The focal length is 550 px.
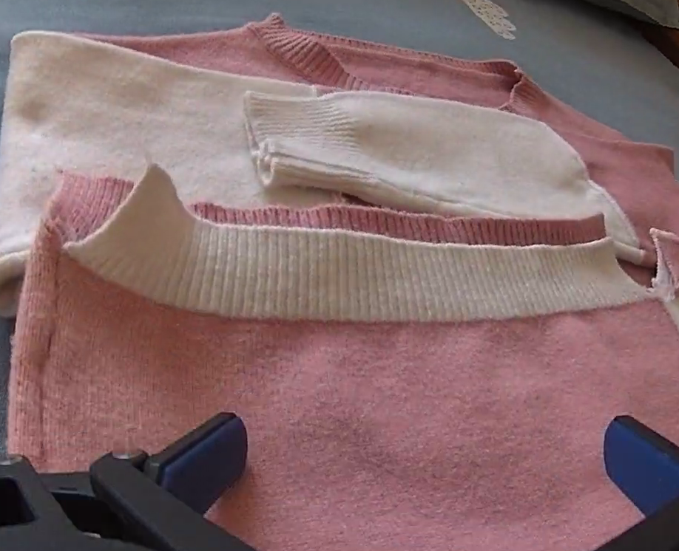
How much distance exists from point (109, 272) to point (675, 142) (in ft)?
1.927

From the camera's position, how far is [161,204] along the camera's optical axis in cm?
17.4

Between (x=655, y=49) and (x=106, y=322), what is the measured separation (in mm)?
1014

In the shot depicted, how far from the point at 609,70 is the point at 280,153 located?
1.759 feet

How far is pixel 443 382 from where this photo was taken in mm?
197

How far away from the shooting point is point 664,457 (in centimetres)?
9.9

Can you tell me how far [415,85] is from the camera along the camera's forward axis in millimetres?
347

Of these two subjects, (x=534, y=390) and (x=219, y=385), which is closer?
(x=219, y=385)

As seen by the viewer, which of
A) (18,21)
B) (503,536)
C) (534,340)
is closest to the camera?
(503,536)

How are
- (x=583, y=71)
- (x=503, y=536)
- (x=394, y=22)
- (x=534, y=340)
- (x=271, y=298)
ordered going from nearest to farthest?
(x=503, y=536) < (x=271, y=298) < (x=534, y=340) < (x=394, y=22) < (x=583, y=71)

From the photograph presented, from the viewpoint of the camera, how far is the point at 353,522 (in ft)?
0.506

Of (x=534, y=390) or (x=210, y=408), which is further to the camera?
(x=534, y=390)

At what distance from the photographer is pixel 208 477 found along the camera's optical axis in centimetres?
12.1

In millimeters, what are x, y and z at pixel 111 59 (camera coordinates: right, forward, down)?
(-114, 237, -103)

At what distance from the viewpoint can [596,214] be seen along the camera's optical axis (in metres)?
0.298

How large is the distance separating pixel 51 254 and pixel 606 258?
0.265 meters

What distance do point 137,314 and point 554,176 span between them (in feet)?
0.819

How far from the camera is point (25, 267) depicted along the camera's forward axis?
0.500ft

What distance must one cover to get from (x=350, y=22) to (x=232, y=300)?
28.8cm

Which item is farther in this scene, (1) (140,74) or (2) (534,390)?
(1) (140,74)

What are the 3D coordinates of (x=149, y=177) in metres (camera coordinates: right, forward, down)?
(-0.061, 0.168, -0.031)

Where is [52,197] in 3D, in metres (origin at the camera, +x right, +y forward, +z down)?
(-0.099, 0.170, -0.027)

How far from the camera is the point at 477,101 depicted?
366mm
